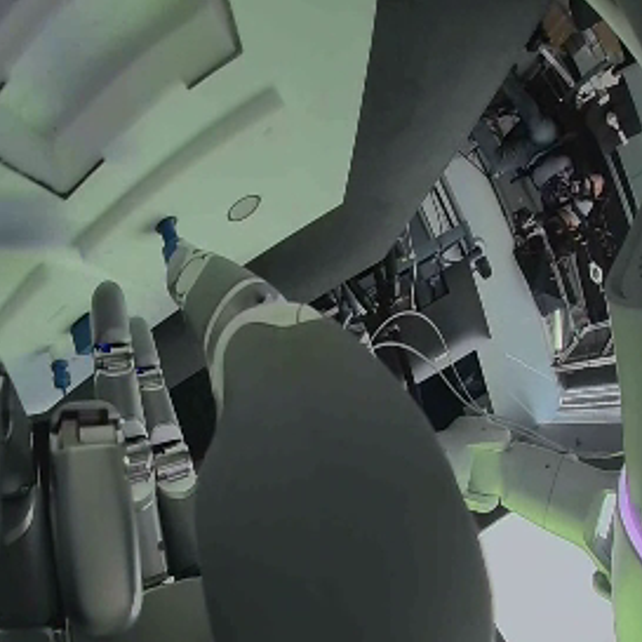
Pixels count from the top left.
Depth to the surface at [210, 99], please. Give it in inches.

4.3 in

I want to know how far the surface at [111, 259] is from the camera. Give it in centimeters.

14.1 cm

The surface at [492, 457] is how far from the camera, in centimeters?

44.9 cm

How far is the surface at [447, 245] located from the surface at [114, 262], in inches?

61.0 in

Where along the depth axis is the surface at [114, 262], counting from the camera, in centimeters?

14.4 cm

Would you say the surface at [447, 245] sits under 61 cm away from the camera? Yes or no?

no

